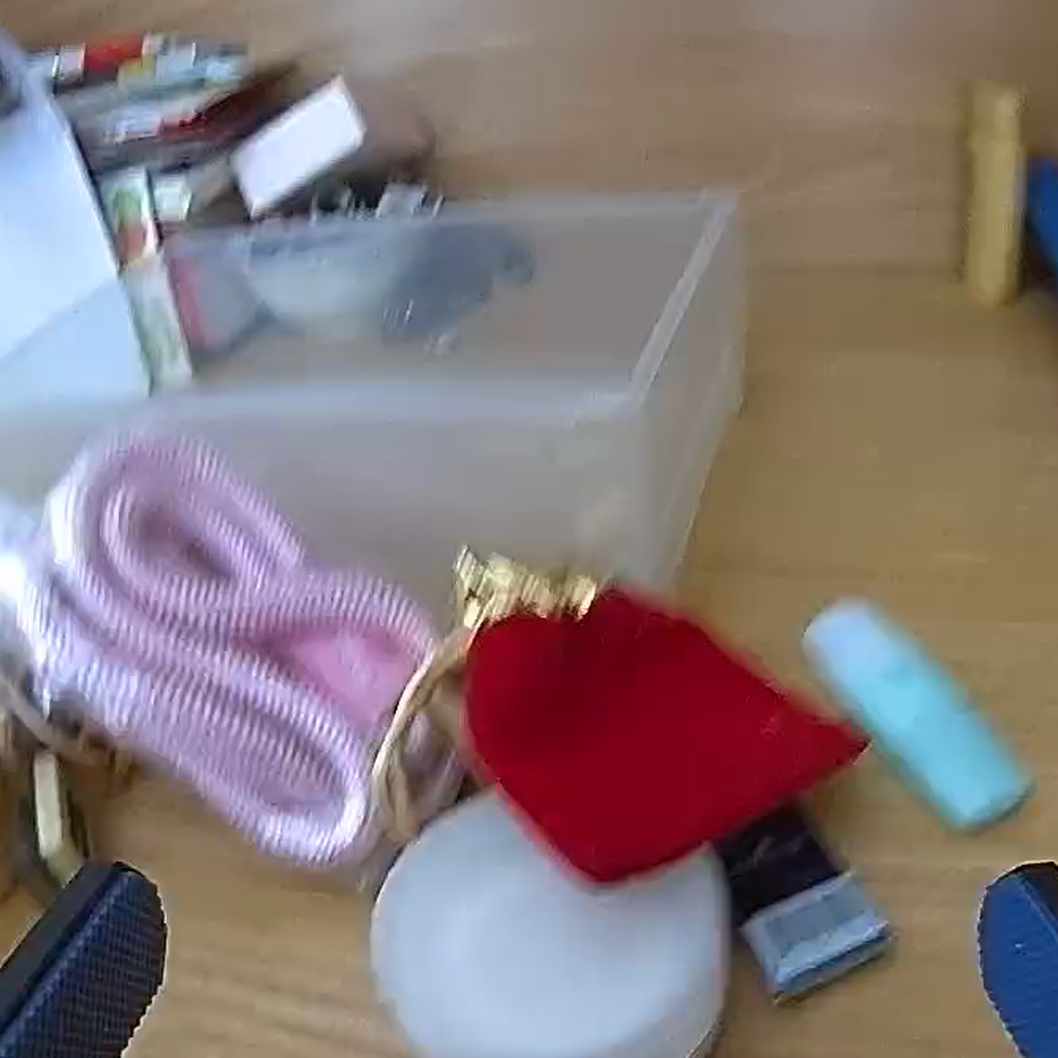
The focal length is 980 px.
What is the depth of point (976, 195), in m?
0.396
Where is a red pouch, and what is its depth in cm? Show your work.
Pixel: (631, 730)
Edges: (473, 635), (749, 823)
Apparent span = sqrt((749 - 473)^2 + (823 - 635)^2) = 334 px
Physical span: about 6.9 cm
Distance from the camera = focal length * physical span / apparent span = 980 * 6.9 / 334 = 20.2 cm
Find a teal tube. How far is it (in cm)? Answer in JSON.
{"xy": [919, 713], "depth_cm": 21.9}
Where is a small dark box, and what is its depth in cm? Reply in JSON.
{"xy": [800, 895], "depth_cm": 19.1}
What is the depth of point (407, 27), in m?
0.437
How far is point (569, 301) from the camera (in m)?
0.372
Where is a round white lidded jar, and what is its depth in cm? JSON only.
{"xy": [556, 989], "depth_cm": 15.8}
